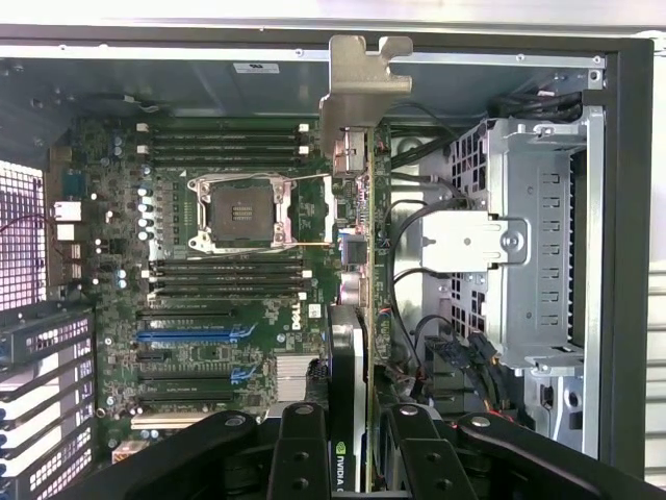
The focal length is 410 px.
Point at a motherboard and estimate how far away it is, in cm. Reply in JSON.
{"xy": [221, 242], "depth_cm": 38.9}
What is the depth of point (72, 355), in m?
0.352
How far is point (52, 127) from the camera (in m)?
0.320
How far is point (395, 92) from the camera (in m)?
0.129
